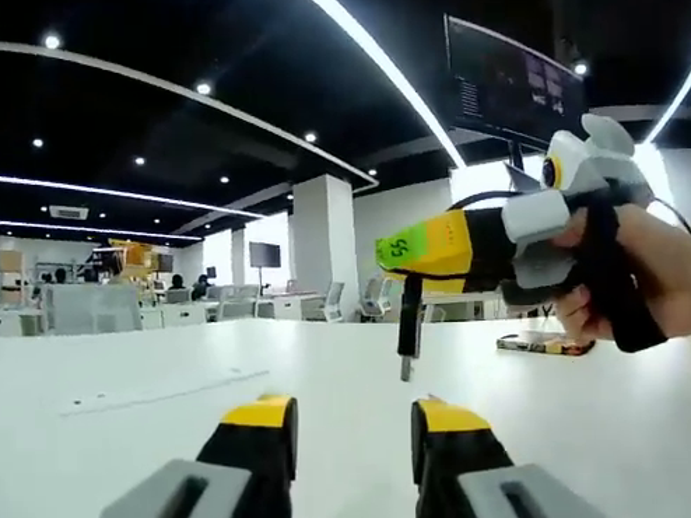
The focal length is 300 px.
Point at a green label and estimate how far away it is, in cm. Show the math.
Location: (399, 248)
Opposite edges: (376, 258), (426, 238)
Size in the image = √((426 - 376)² + (258 - 238)²) = 54 px
Physical size ≈ 2.8 cm
Depth = focal length · physical size / size in the image = 300 · 2.8 / 54 = 15.6 cm
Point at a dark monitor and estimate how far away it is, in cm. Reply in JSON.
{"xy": [515, 81], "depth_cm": 62.4}
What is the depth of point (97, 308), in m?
0.922
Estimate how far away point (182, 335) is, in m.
0.663
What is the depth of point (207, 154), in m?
3.773
